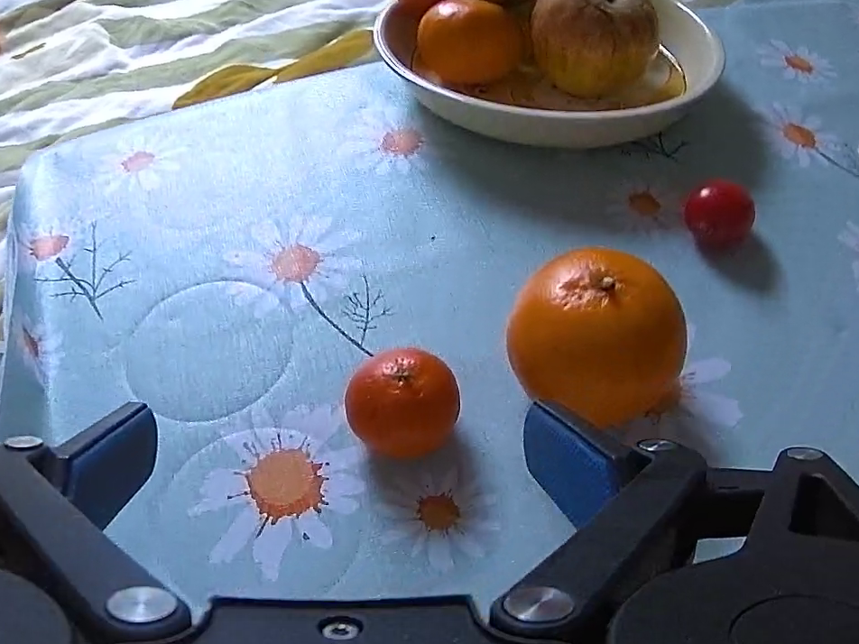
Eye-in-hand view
Along the horizontal axis of the image, is the small mandarin near [400, 404] left or right of the apple near [595, 32]?

left

To get the small mandarin near [400, 404] over to the red tomato near [719, 214], would it have to go right or left in the image?

right

Estimate the width of the small mandarin near [400, 404]: is it below 7 cm? True or false?

true

With the camera as the reference point, is the small mandarin near [400, 404] farther or closer than the apple near [595, 32]?

closer

